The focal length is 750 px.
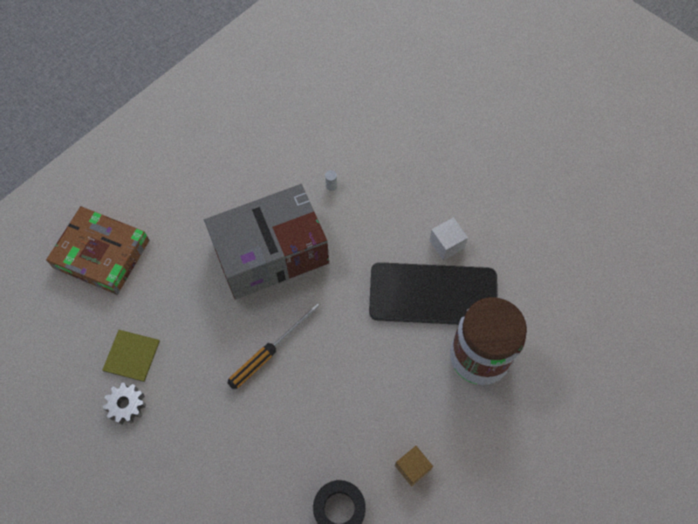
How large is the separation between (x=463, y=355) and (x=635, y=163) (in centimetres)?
37.6

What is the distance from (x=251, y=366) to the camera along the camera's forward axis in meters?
0.844

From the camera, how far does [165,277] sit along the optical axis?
2.973 feet

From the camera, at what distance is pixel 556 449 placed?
0.819 m

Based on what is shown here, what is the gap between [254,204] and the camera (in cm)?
87.0

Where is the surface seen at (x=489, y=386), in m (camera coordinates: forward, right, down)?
(0.848, 0.159, 0.140)

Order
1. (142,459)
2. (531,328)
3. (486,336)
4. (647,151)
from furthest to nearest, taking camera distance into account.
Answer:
(647,151) > (531,328) > (142,459) > (486,336)

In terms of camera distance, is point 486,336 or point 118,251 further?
point 118,251

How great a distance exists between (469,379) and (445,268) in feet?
0.457

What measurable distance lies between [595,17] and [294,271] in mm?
574

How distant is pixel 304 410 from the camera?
838mm

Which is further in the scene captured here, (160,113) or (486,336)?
(160,113)

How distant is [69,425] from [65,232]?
23.0cm

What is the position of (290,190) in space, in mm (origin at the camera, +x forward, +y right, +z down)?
(877, -69, -83)

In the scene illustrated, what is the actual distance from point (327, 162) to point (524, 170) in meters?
0.253

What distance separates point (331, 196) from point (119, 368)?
0.328 meters

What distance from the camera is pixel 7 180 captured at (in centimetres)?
170.5

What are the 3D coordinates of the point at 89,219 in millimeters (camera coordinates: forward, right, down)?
(909, -315, -51)

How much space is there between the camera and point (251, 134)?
3.241 ft

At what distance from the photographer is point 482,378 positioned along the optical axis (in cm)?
81.9

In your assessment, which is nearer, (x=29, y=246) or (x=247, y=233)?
(x=247, y=233)

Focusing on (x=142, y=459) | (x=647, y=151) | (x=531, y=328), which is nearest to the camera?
(x=142, y=459)

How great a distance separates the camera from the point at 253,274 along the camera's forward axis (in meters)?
0.852
